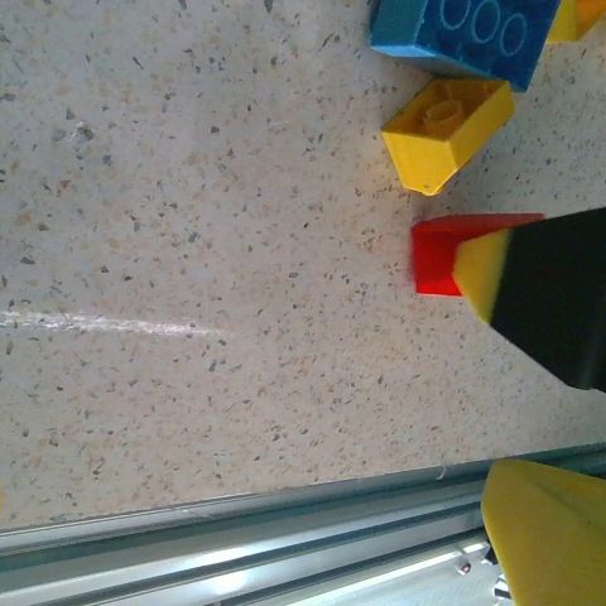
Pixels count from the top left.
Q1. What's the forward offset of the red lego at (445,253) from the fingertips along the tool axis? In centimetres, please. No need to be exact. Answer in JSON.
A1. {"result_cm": 13}

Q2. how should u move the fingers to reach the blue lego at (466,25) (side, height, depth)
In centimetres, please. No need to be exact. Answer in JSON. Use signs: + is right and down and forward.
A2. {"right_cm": 7, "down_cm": -8, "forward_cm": 12}

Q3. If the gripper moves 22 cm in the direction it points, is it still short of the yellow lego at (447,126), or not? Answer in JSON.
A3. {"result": false}

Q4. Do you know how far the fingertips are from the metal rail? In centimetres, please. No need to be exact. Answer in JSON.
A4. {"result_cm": 18}

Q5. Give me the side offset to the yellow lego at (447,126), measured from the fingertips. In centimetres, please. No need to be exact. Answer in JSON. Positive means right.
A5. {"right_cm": 7}

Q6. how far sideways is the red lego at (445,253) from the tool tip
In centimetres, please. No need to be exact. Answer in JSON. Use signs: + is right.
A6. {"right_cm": 9}

